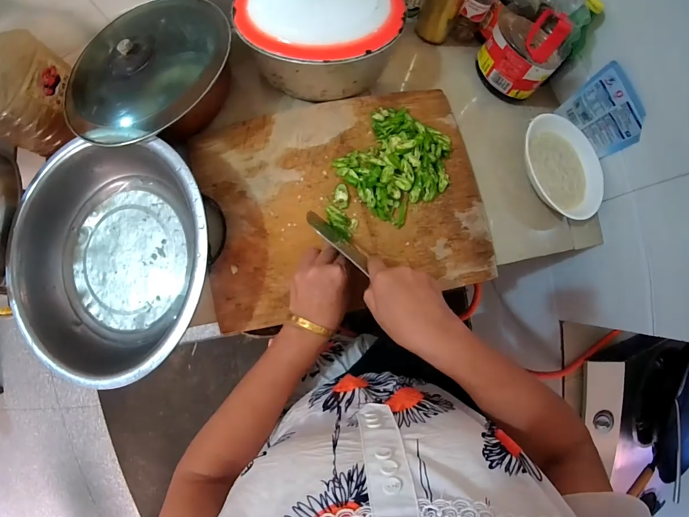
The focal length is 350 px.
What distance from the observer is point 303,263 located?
15.40 inches

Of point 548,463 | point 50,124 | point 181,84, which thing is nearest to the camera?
point 548,463

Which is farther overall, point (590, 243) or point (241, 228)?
point (590, 243)

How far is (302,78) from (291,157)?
112 millimetres

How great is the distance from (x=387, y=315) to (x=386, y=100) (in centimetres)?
31.6

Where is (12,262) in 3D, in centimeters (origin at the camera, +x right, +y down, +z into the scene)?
(-47.7, -1.0, 34.4)

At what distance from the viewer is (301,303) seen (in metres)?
0.384

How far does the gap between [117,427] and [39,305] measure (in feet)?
3.158

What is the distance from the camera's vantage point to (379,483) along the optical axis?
19.9 cm

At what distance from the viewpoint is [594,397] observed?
60.2 cm

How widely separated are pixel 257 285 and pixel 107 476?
4.385 ft

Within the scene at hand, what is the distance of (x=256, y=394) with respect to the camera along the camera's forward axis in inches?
12.85

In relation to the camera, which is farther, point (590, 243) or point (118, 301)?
point (590, 243)

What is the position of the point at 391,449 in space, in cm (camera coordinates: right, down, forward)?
(3.9, 13.6, 22.8)

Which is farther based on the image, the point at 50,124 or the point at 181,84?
the point at 181,84

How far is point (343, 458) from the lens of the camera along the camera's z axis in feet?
0.729

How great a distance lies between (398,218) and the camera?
46.5cm

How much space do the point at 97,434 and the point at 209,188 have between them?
1291mm

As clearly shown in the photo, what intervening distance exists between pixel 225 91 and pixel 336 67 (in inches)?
7.55

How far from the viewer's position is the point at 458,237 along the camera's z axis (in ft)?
1.541

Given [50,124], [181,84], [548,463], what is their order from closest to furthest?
1. [548,463]
2. [50,124]
3. [181,84]

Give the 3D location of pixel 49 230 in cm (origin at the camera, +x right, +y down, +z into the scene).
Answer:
(-46.2, -6.0, 41.6)

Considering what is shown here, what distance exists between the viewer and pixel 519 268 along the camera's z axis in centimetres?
81.0
